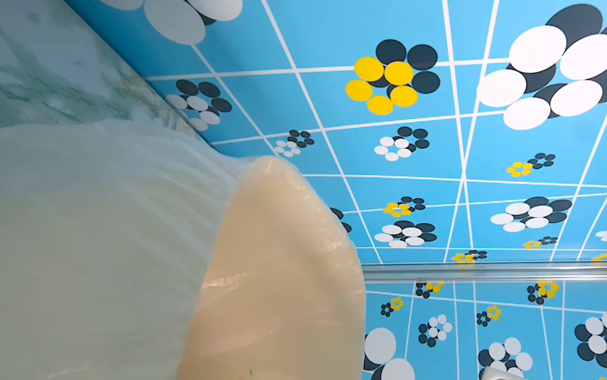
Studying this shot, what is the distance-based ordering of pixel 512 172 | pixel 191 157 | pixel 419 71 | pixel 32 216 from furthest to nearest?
pixel 512 172 → pixel 419 71 → pixel 191 157 → pixel 32 216

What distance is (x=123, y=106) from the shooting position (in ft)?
1.501

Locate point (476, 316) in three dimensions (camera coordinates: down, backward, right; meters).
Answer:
(0.278, -0.786, 0.407)

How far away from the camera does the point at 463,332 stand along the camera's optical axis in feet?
2.566

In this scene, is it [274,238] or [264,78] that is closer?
[274,238]

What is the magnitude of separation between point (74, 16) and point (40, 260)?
375mm

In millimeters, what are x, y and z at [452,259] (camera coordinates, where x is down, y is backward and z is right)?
(155, -821, 358)

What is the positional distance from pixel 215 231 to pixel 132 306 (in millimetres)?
35

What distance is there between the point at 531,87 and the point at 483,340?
58.7cm

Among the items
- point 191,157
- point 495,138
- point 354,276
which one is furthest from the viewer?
point 495,138

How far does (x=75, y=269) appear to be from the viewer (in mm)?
119

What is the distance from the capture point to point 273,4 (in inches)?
15.30

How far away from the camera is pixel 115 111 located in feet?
1.461

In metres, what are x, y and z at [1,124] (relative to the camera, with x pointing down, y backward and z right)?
(-0.045, -0.352, -0.228)

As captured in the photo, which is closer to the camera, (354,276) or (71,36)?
(354,276)

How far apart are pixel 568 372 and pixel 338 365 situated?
663 mm

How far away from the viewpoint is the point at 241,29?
42.4 centimetres

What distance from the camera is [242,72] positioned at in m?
0.476

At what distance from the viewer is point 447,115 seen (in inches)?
17.81

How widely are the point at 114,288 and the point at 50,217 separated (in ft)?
0.082

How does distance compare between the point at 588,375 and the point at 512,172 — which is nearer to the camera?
the point at 512,172

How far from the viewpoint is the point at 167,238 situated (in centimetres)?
13.2

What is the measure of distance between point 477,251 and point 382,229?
0.745 ft
